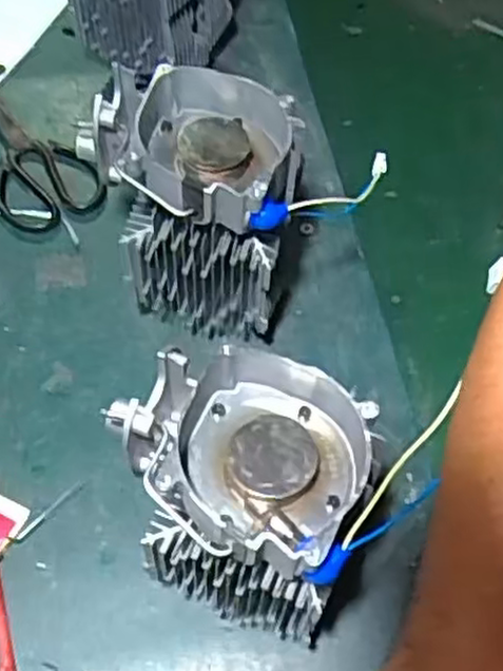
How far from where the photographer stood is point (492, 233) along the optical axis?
65.90 inches

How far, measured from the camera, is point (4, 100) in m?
0.83

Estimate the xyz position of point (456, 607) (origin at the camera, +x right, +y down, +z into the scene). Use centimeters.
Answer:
(8.9, 11.9, 33.3)

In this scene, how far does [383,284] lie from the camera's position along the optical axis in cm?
159.3

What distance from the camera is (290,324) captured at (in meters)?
0.72

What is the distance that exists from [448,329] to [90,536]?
110.6 centimetres

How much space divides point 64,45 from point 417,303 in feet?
3.13

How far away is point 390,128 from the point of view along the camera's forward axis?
192.1cm

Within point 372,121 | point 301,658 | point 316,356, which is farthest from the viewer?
point 372,121

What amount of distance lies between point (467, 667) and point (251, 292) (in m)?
0.35

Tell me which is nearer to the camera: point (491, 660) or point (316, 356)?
point (491, 660)

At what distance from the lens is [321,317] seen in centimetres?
71.8

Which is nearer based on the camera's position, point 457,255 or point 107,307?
point 107,307

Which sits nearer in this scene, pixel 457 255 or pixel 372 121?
pixel 457 255

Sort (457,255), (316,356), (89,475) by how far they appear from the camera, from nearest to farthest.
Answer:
(89,475) → (316,356) → (457,255)

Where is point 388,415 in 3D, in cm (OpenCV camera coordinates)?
(12.0, 7.0, 67.6)

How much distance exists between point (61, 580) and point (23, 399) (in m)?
0.16

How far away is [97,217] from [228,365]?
13.48 inches

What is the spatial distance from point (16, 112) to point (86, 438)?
38.3cm

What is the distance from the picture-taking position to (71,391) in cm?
67.2

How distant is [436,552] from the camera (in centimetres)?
34.3

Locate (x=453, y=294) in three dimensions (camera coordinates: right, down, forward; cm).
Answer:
(42.4, -8.5, 161.4)

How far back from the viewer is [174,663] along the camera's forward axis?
568mm
